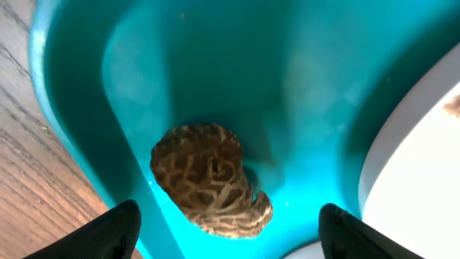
You're trying to reach the teal tray at (x=295, y=70). Move left or right?
right
what's the forward distance to the teal tray at (x=295, y=70) from the fingertips along the gripper's pointing direction
I need it in inches.
0.9 in
